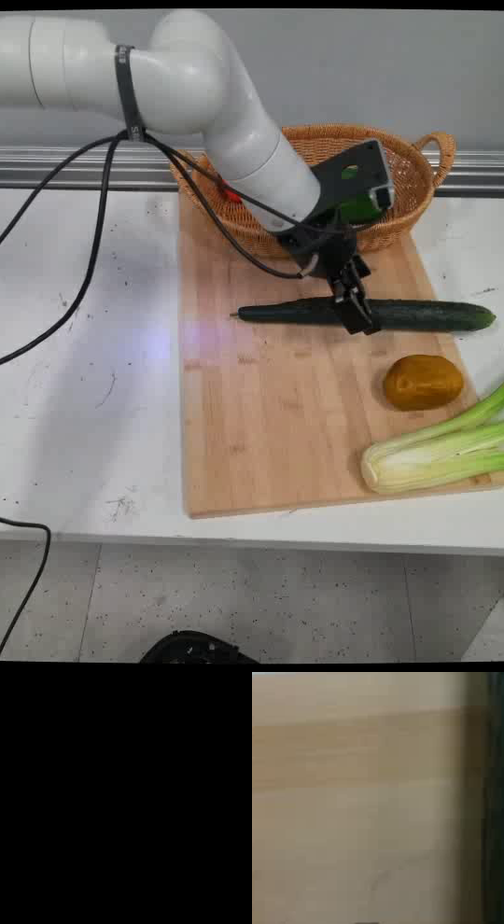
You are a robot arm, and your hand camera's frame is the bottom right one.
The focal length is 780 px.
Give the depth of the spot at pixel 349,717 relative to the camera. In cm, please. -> 27.7 centimetres
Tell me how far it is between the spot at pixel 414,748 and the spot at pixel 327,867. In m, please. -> 0.051 metres
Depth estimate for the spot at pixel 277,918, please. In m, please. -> 0.258 metres
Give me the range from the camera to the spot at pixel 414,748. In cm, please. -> 27.1 centimetres
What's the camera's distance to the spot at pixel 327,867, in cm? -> 26.2 centimetres
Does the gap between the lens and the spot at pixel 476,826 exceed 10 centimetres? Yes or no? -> yes
